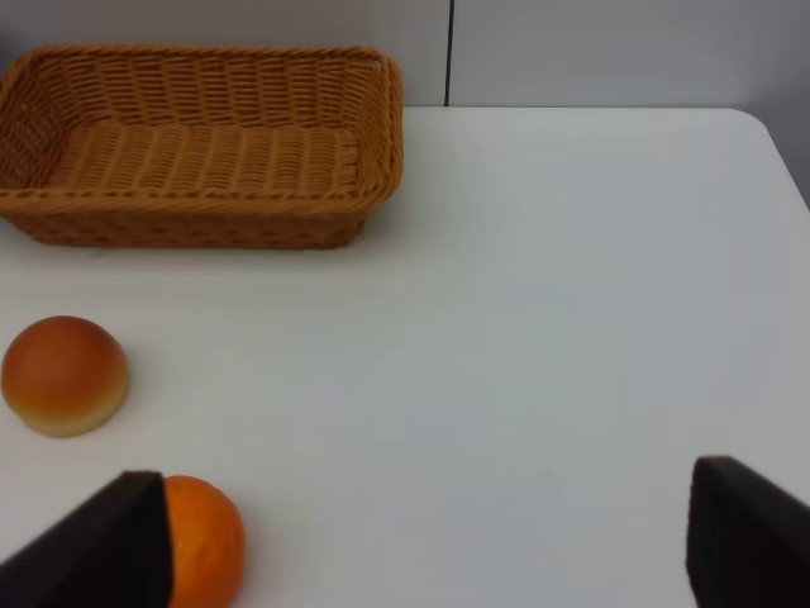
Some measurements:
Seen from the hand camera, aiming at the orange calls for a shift down.
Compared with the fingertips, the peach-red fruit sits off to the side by 18 cm left.
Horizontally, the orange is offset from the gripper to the left.
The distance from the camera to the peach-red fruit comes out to 42 cm.
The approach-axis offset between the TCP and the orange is 18 cm.
